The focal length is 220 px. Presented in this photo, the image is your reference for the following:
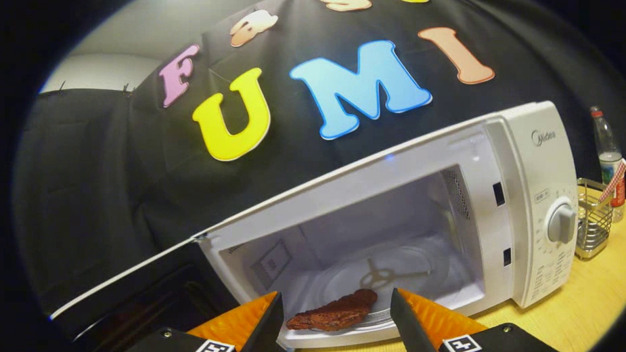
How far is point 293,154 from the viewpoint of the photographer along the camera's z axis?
0.623 meters

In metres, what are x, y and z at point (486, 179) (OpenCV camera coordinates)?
(0.133, -0.002, 0.133)

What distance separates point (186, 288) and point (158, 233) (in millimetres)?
809

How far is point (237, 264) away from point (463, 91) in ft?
2.332

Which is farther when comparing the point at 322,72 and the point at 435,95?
the point at 322,72

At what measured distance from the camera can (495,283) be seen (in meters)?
0.138

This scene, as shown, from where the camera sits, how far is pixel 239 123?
2.205ft

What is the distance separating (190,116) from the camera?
2.403 ft

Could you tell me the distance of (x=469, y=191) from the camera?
0.143m

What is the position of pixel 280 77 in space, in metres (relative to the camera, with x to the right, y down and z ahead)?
(-0.110, -0.364, 0.641)

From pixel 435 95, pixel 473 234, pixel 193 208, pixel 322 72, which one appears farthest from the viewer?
pixel 193 208

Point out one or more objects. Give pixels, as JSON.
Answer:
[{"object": "white microwave", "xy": [532, 179]}, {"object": "table", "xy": [587, 307]}, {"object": "plastic bottle", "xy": [608, 151]}, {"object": "glass turntable", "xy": [400, 270]}, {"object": "wire basket", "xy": [593, 219]}]

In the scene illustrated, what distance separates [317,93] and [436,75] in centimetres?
35.7

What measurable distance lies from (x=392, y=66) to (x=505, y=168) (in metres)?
0.574

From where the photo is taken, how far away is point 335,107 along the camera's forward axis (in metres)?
0.594

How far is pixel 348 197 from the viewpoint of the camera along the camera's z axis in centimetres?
17.1

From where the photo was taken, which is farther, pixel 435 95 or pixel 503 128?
pixel 435 95

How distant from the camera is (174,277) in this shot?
16.6cm
